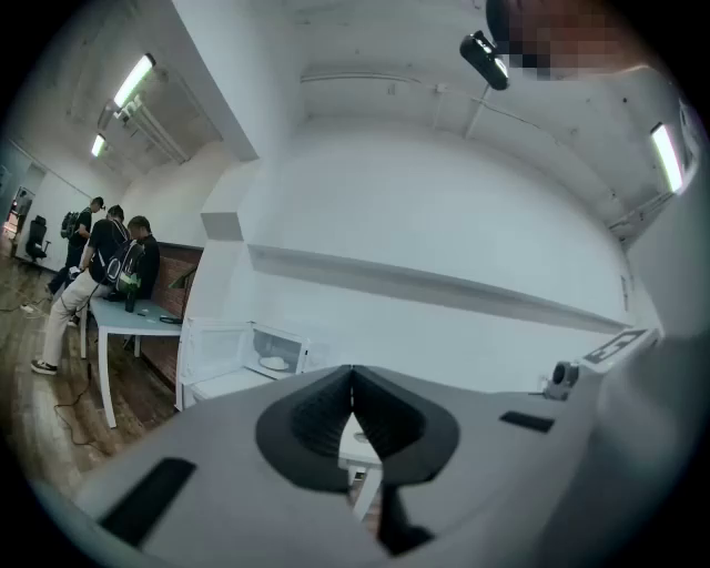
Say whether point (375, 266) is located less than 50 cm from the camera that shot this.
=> Nope
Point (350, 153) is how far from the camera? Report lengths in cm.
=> 116.3
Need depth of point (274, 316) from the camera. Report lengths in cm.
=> 106.2
